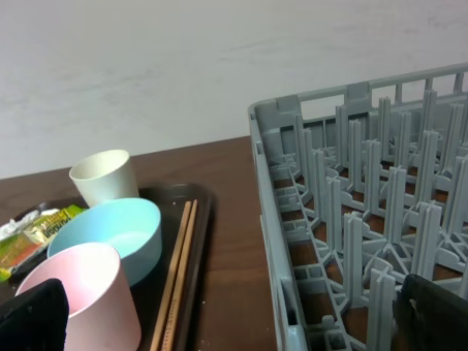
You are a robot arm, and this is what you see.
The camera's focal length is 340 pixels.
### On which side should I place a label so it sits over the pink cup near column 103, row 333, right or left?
left

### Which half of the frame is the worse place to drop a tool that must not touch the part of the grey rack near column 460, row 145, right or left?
right

